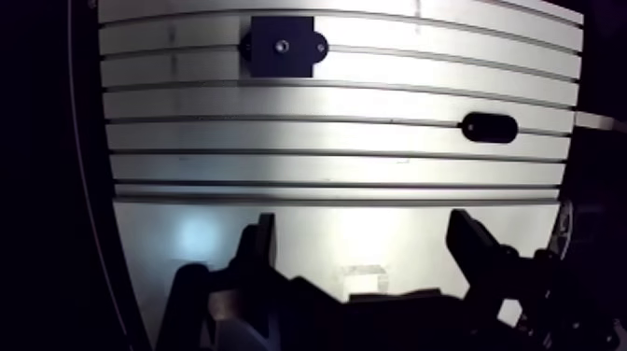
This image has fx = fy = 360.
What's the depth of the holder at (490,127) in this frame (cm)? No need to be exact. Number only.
48
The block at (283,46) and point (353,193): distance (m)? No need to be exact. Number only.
0.25
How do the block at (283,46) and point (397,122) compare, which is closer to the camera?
block at (283,46)
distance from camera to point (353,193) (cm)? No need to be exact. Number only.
54
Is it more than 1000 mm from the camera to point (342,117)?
no
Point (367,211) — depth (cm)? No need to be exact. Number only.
54
